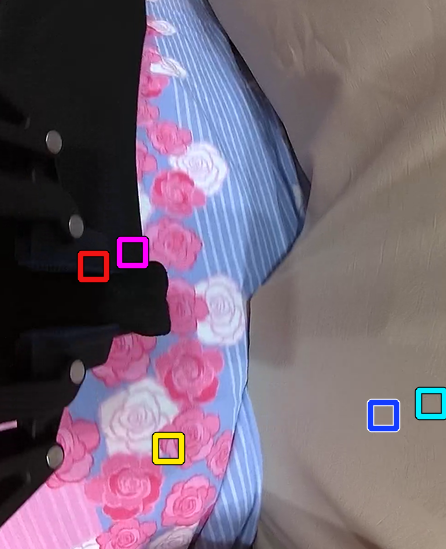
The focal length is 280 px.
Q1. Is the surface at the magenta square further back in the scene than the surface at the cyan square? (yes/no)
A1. Yes.

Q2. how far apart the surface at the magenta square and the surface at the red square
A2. 37 mm.

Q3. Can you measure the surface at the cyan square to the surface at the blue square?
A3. 20 mm.

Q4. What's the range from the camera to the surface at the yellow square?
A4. 106 mm.

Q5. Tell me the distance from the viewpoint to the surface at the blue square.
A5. 84 mm.

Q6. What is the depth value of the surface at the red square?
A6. 85 mm.

